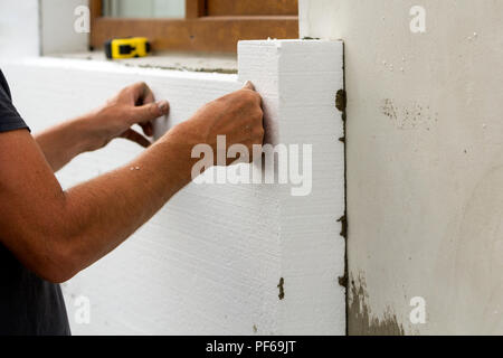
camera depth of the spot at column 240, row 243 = 1.62 m
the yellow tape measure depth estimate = 2.01 m
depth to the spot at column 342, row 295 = 1.59 m
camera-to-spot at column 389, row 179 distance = 1.49 m
